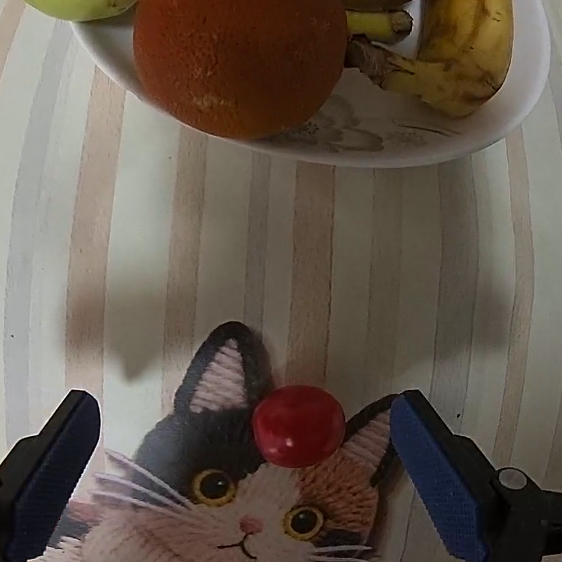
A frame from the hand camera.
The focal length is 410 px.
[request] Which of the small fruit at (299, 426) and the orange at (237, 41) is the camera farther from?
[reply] The small fruit.
